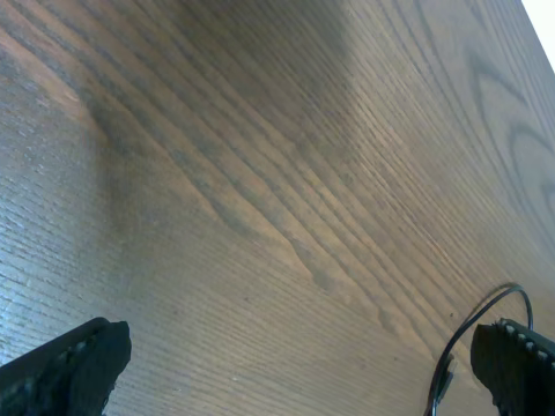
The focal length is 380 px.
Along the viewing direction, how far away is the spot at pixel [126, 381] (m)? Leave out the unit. 0.221
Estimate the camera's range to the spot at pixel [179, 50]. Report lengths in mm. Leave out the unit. 212
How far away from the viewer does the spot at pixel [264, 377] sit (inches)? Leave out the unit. 10.4
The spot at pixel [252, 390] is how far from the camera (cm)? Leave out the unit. 26.2
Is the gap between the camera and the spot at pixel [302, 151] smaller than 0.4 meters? yep
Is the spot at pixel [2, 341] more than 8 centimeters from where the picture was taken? yep
